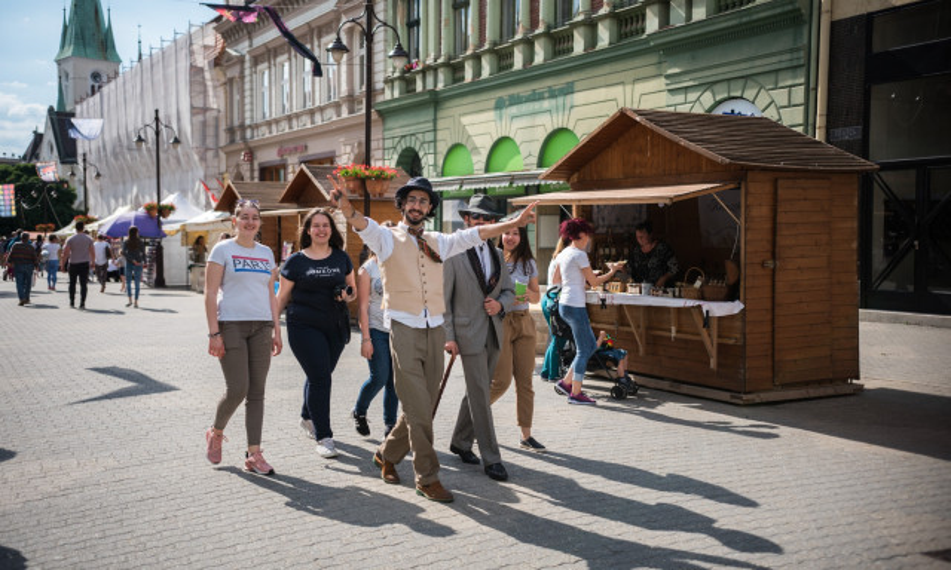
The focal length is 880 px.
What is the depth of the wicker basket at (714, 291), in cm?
891.4
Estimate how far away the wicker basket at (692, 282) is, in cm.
918.0
